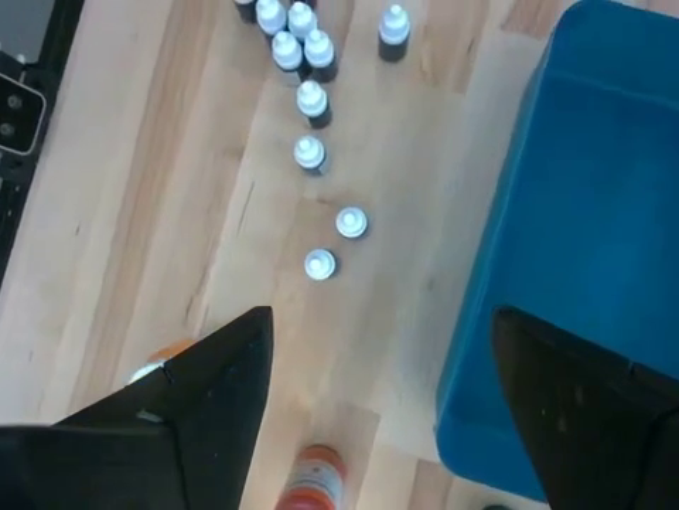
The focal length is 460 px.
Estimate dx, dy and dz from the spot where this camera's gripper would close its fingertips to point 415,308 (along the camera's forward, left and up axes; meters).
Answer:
(0.188, -0.036, -0.016)

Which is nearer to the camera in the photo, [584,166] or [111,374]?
[584,166]

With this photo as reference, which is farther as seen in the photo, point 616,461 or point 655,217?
point 655,217

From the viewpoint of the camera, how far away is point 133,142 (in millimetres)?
318

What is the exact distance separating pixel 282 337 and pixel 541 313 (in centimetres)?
16.7

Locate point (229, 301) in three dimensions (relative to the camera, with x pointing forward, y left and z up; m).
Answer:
(0.308, 0.073, -0.030)

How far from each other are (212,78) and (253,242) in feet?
0.381

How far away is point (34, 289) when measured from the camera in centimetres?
31.9

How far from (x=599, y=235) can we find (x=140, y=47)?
0.332 meters

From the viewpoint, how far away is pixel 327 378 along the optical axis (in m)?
0.300

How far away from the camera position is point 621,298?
285 mm

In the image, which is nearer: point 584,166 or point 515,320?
point 515,320

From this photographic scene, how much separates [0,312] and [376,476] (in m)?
0.280

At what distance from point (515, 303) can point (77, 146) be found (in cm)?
31.4

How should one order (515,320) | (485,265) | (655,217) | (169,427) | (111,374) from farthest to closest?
1. (111,374)
2. (655,217)
3. (485,265)
4. (515,320)
5. (169,427)

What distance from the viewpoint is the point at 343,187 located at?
30.4 centimetres

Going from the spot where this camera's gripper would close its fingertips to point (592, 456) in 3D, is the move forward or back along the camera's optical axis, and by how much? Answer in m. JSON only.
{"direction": "back", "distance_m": 0.038}

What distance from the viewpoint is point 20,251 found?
0.321 metres

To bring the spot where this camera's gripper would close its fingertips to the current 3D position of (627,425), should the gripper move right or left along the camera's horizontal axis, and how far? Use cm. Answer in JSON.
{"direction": "right", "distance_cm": 2.8}

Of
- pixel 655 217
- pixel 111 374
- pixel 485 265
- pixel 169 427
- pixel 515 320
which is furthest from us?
pixel 111 374

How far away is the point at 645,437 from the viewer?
0.196 feet

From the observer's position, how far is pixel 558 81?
0.959 ft

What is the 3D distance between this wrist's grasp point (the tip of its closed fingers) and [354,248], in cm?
19.4

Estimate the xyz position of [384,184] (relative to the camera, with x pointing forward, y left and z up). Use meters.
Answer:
(0.302, -0.029, 0.046)

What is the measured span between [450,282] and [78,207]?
25.7 cm

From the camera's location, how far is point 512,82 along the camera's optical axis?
0.298m

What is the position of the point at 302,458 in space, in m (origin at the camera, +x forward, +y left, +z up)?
(0.288, 0.023, -0.127)
